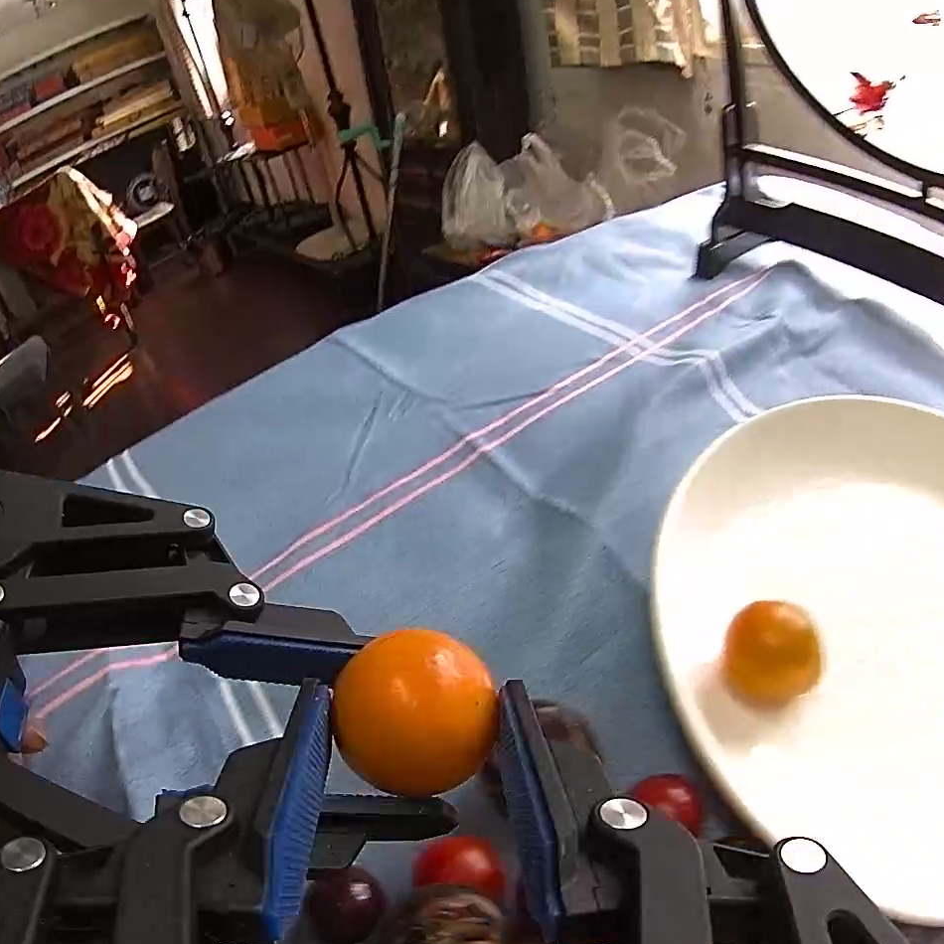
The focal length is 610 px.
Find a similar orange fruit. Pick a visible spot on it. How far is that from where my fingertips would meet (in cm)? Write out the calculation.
Where the fingertips would meet: pixel (421, 712), depth ≈ 12.9 cm
Similar orange fruit: pixel (413, 699), depth ≈ 11.3 cm
Ahead = object depth - fingertip depth = 11.3 - 12.9 = -1.6 cm
Right of the fingertips ≈ -0.1 cm
Down from the fingertips ≈ -0.7 cm
Total distance = sqrt(ahead^2 + right^2 + down^2) = sqrt((-1.6)^2 + (-0.1)^2 + (-0.7)^2) = 1.7 cm
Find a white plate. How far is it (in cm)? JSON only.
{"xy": [899, 524], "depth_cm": 23.1}
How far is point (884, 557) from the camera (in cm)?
22.3
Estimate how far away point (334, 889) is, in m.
0.177
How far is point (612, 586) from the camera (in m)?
0.250
